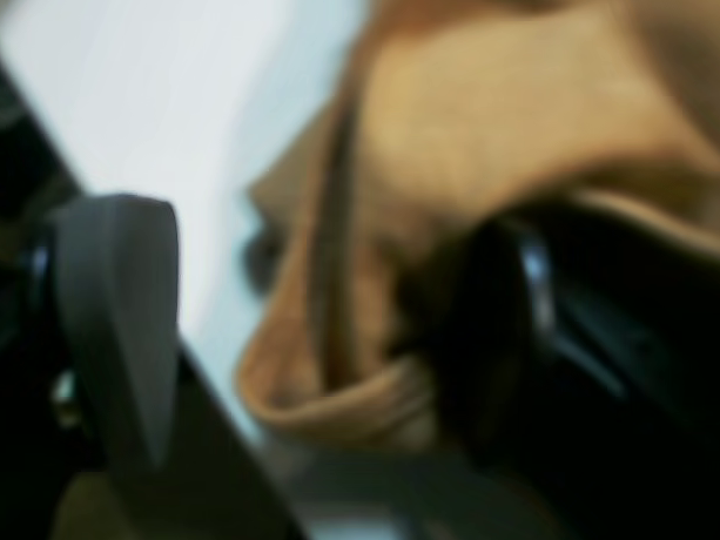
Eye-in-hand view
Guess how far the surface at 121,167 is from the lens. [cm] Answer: The depth is 18.0 centimetres.
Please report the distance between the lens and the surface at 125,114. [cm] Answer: I'd say 18.3 centimetres.
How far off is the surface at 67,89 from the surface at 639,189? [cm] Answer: Around 16.3 centimetres, point to point.
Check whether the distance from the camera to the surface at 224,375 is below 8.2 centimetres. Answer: Nope
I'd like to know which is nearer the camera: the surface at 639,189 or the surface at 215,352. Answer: The surface at 639,189.
